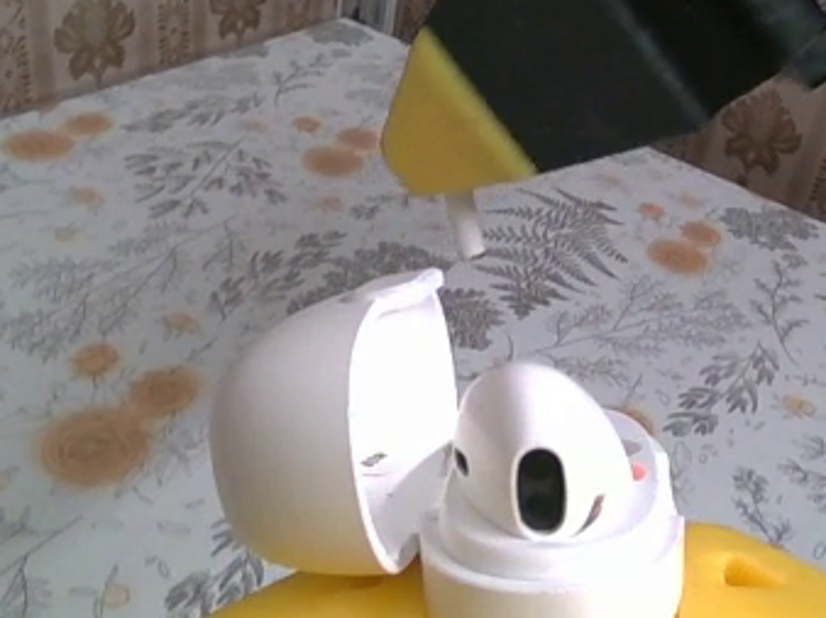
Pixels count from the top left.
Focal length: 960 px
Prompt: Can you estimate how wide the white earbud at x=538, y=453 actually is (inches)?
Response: 0.5 inches

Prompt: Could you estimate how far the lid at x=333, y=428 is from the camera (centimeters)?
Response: 6.7 centimeters

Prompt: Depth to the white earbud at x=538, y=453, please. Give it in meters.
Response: 0.068 meters

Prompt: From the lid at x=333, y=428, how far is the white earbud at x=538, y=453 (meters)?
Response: 0.015 meters

